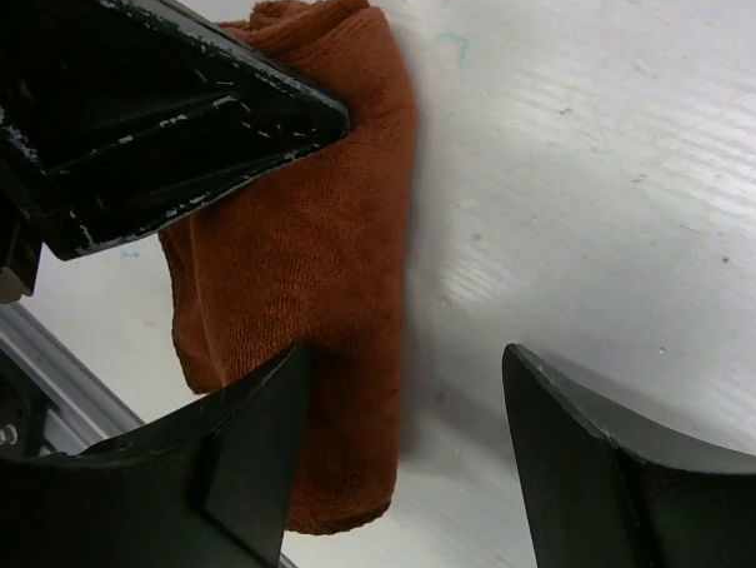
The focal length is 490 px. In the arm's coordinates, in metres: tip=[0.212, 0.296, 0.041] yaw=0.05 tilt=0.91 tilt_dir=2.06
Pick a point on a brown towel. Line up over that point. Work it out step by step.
Brown towel: pixel (293, 260)
Spot straight below the gripper: (448, 340)
Offset right in the picture: about -0.032 m
Offset up in the picture: about 0.029 m
Picture right, in the arm's axes = (cos(yaw), sin(yaw)) = (cos(0.05), sin(0.05)) = (0.999, 0.050)
Picture up, in the arm's axes = (-sin(yaw), cos(yaw)) = (-0.050, 0.999)
Move = offset right * picture right + offset up * picture up = -0.032 * (0.999, 0.050) + 0.029 * (-0.050, 0.999) = (-0.033, 0.027) m
Goal = tip + move = (0.212, 0.296) + (-0.033, 0.027) = (0.179, 0.323) m
Distance to move = sqrt((-0.033)^2 + 0.027^2) = 0.043 m
Lined up already (within 0.02 m)? 0.043 >= 0.02, so no
